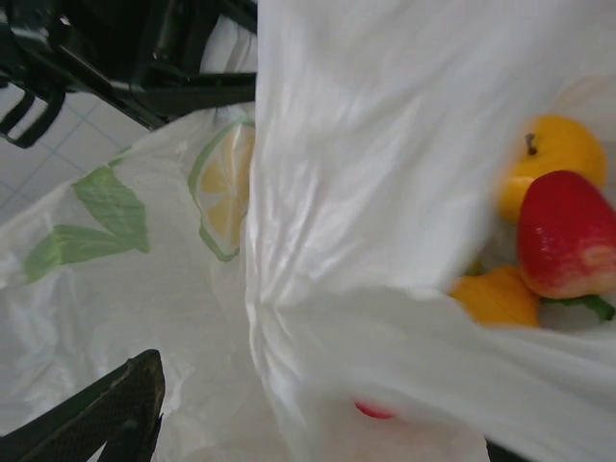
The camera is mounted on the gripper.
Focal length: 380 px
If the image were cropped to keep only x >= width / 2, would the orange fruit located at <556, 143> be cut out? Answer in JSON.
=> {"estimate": "no"}
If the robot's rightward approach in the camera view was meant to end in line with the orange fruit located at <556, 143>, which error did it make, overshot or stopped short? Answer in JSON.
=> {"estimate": "stopped short"}
